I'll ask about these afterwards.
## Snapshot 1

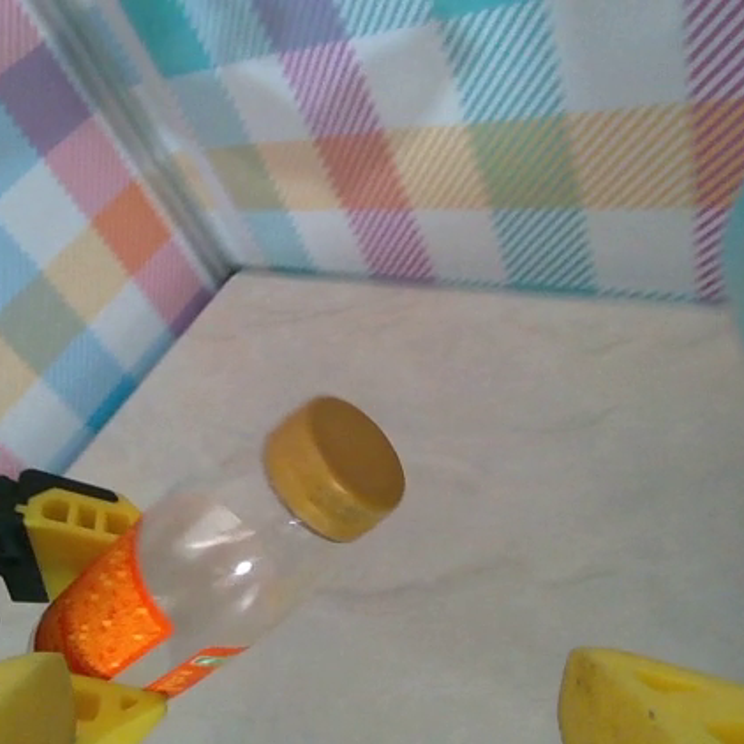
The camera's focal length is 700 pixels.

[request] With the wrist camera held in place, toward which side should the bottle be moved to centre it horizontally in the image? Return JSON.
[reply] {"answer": "right"}
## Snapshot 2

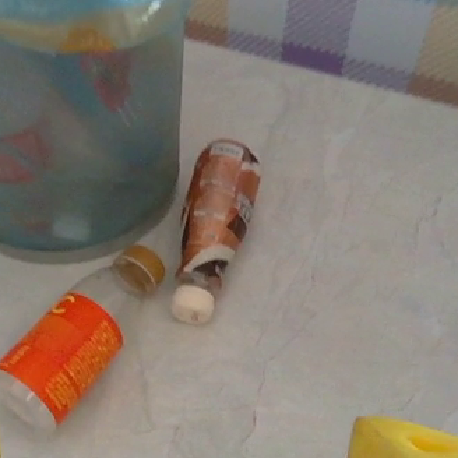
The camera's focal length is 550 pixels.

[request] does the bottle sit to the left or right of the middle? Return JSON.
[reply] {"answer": "left"}
